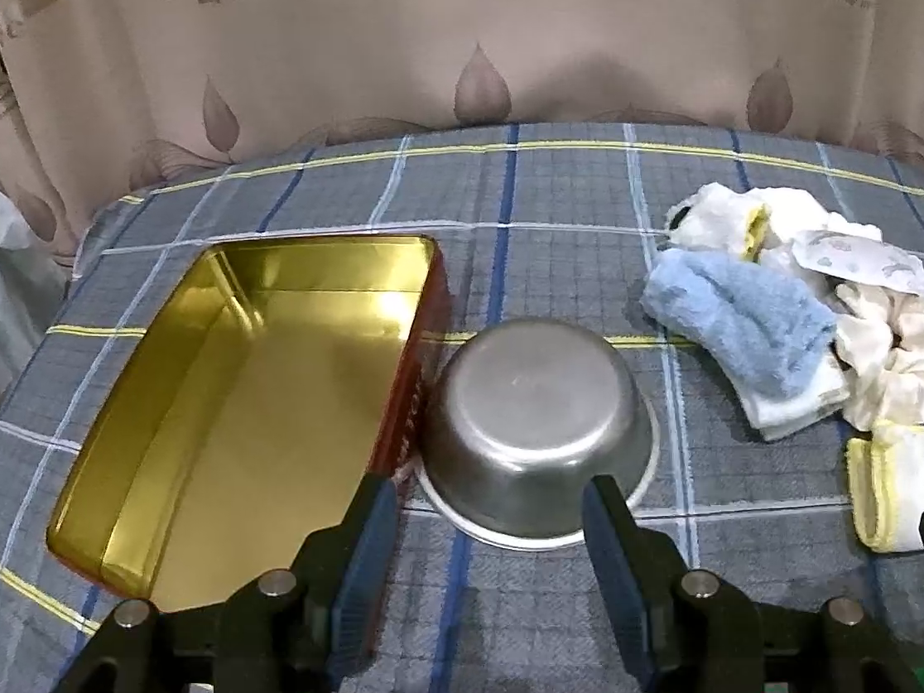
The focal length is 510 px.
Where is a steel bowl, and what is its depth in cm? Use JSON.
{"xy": [535, 406], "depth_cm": 22.3}
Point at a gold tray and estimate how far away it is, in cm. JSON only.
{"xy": [281, 365], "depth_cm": 30.1}
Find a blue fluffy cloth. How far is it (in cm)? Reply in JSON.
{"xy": [760, 320], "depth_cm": 23.4}
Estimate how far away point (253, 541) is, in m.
0.228
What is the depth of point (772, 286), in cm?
24.1
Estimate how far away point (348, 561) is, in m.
0.083
